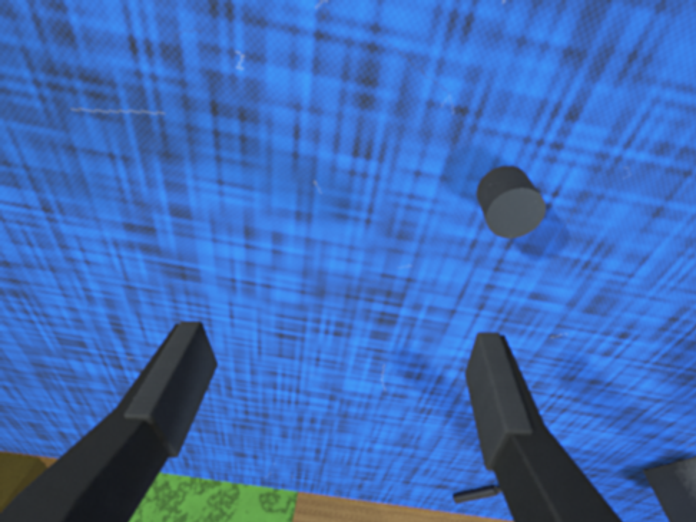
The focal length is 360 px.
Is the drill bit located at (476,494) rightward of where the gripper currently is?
yep
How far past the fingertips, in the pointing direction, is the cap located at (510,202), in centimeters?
3.9 centimeters along the approach axis.
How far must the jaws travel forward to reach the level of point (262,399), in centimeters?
Approximately 6.2 centimeters.
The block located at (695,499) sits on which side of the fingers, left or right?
Looks like right.
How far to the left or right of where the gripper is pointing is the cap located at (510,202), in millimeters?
Best guess: 55 millimeters to the right.
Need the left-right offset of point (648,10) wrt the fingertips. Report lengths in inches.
Roughly 3.4 inches to the right.
